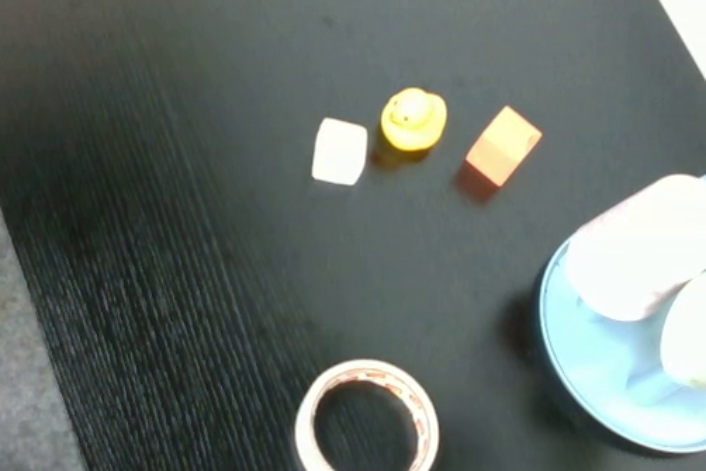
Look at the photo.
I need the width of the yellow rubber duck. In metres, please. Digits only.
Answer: 0.048
